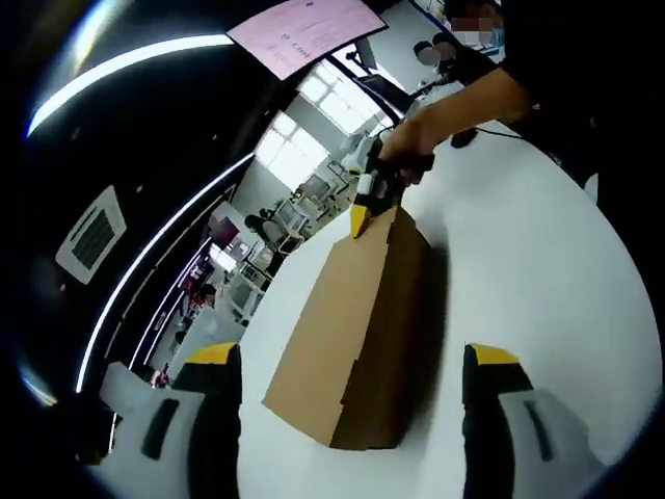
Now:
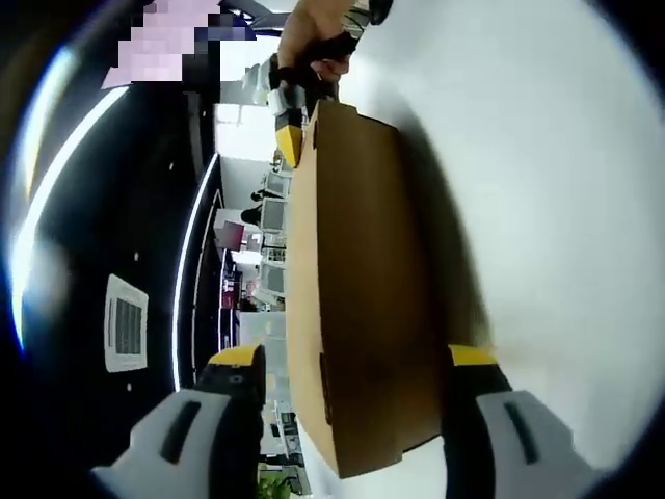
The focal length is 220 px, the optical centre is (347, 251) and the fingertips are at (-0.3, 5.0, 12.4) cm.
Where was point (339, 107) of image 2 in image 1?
[407, 219]
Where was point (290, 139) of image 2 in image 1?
[362, 218]
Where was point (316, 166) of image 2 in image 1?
[385, 260]
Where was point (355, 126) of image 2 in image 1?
[411, 236]
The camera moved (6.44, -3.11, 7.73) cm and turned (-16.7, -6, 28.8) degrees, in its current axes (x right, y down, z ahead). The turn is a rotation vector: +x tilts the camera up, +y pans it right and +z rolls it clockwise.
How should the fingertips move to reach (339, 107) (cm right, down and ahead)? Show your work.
Same point in image 1: (407, 219)
Lens distortion: large, but it has little effect on this depth
With the camera's turn undone = (407, 219) rotated by (16.7, 6, -28.8) degrees = (396, 113)
Shift in x = 396 − 339 = 57 px
Pixels from centre = 396 − 347 = 49 px
Depth = (focal length × move right − pixels from centre × move ahead) ÷ shift = (220 × 6.44 − 49 × 7.73) ÷ 57 = (1416.8 − 378.77) ÷ 57 = 1038.03 ÷ 57 = 18.2 cm
Right of the camera ≈ -0.8 cm
Down from the camera ≈ -14.1 cm
Offset = (right, down, depth) − fingertips = (-0.8, -14.1, 18.2) − (-0.3, 5.0, 12.4) = (-0.5, -19.1, 5.8) cm
Would the fingertips close on that exact spot? no
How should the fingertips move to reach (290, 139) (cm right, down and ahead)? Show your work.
Same point in image 1: (362, 218)
Lens distortion: too large to triangulate
Depth by eye ≈ 21.9 cm
Right of the camera ≈ -6.5 cm
Down from the camera ≈ -12.6 cm
Offset = (right, down, depth) − fingertips = (-6.5, -12.6, 21.9) − (-0.3, 5.0, 12.4) = (-6.2, -17.6, 9.5) cm
Would the fingertips close on that exact spot? no
